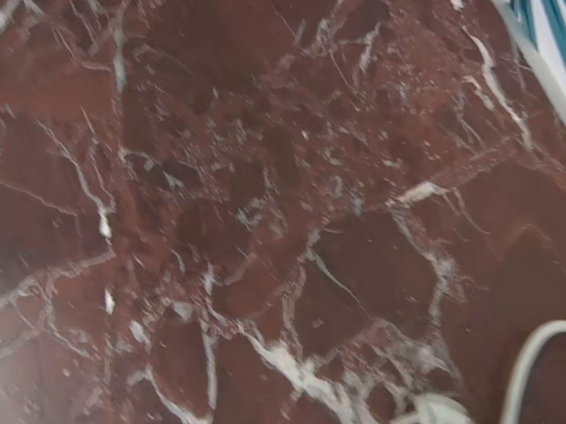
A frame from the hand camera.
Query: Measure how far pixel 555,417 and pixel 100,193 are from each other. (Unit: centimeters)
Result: 36.2
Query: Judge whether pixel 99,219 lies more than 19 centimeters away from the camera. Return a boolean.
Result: true
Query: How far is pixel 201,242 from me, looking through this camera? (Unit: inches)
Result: 13.7
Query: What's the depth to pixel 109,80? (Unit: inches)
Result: 15.3
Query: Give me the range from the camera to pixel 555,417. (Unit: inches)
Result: 12.6
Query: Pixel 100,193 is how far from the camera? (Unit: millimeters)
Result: 355
